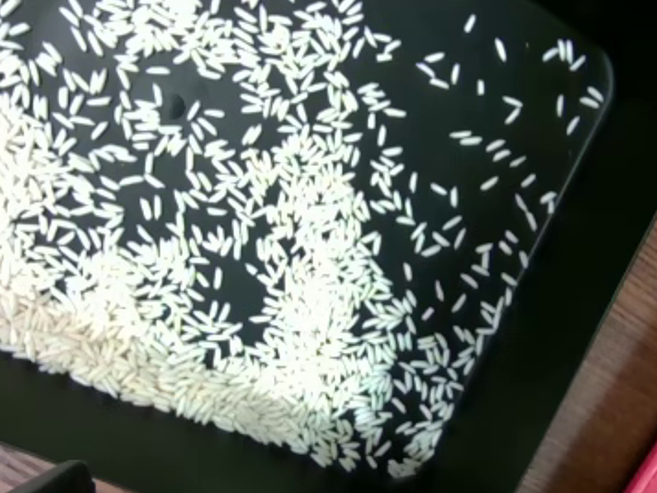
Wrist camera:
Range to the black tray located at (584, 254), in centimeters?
17.9
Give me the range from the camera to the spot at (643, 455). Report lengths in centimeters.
21.0
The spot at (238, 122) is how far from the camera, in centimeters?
18.4
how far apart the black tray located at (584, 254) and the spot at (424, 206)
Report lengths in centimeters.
5.2
